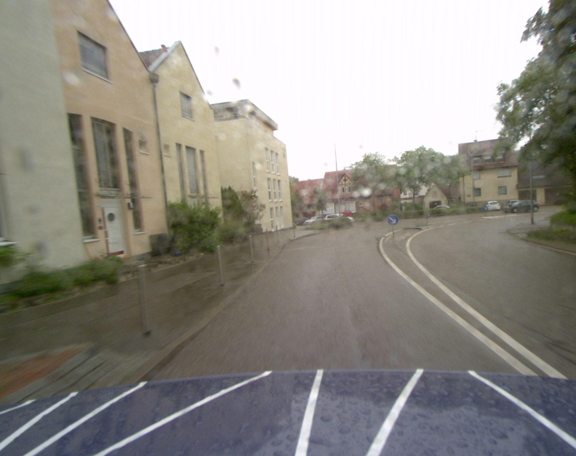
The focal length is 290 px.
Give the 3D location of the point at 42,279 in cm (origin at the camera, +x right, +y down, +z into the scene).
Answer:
(-539, 113, 730)

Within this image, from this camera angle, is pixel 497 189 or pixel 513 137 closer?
pixel 513 137

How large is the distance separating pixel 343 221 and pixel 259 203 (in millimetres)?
8184

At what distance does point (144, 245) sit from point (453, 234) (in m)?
16.9

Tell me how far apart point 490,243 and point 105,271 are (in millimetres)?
14785

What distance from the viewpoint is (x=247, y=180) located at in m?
23.5

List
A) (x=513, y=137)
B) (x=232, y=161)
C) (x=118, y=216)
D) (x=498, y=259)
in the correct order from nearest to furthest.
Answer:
(x=498, y=259) → (x=118, y=216) → (x=513, y=137) → (x=232, y=161)

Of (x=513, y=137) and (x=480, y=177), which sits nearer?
(x=513, y=137)

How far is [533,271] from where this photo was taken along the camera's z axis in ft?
22.2

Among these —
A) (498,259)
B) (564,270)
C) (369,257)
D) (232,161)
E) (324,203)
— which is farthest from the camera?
(324,203)

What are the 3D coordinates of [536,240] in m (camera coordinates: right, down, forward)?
(10.69, 0.53, 11.47)

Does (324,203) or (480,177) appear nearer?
(324,203)

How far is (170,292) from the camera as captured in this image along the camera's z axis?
24.7ft

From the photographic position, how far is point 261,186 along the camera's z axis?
83.1 ft

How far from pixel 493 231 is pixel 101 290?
22156mm

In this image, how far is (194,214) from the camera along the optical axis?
13679 millimetres

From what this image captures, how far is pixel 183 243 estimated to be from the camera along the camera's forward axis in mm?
13138

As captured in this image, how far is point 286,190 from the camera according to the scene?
33.1 metres

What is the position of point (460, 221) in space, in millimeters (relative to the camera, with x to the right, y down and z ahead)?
(17996, -713, 28547)

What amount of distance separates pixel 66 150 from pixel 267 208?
18.7 m

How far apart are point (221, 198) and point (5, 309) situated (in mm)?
12887

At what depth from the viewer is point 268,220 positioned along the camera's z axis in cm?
2656

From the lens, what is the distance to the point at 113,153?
37.7ft
